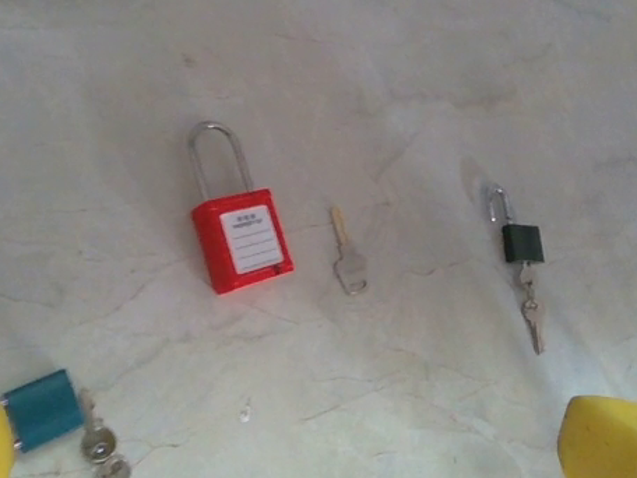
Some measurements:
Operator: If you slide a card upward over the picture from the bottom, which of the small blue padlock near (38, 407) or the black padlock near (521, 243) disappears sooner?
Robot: the small blue padlock
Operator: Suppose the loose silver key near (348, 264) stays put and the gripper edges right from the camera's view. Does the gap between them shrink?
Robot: yes
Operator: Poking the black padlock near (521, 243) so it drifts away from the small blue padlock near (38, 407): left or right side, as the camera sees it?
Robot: left
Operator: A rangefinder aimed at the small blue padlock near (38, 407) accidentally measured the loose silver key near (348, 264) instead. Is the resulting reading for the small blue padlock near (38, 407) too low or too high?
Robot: too high
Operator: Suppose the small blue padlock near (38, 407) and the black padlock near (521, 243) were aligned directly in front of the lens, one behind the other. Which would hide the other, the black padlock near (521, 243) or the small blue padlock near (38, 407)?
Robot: the small blue padlock
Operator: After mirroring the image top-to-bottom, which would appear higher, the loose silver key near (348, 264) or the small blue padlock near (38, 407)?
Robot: the small blue padlock
